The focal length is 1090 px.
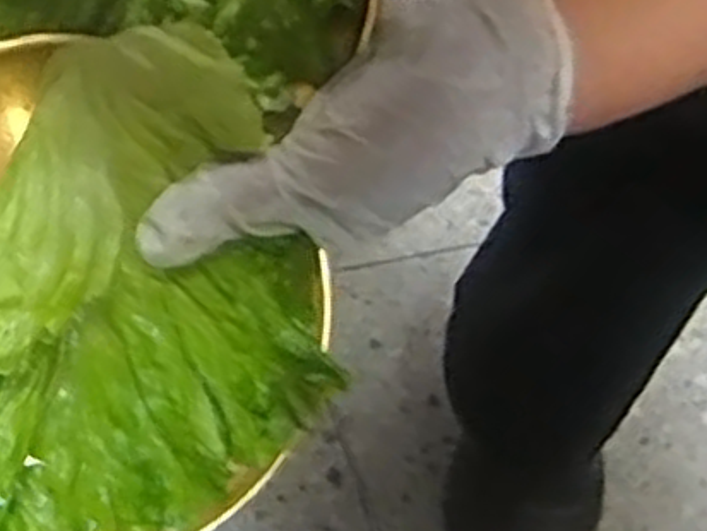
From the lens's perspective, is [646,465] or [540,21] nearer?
[540,21]

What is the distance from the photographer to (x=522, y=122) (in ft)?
1.156

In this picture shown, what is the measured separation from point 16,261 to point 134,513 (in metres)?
0.090

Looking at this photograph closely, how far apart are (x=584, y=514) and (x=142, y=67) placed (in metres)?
0.486

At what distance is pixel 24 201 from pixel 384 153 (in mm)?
109

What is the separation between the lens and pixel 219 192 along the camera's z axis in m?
0.337

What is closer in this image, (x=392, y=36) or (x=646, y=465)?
(x=392, y=36)

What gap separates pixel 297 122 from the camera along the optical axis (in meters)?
0.343

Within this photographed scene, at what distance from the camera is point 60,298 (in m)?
0.316

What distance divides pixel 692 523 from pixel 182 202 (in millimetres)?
555

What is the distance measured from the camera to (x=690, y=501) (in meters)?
0.794

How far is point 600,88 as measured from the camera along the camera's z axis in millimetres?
358

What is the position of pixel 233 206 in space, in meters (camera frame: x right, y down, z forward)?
(-0.037, -0.018, 0.336)

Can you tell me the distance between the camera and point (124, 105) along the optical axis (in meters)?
0.338

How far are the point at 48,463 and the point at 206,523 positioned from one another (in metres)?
0.053

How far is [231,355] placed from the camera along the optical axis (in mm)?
341

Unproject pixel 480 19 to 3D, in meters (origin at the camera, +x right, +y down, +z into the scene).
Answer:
(0.036, -0.074, 0.351)

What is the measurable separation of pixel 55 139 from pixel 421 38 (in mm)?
115

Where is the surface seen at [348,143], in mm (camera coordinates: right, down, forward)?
(-3, -36, 335)

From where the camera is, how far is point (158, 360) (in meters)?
0.339
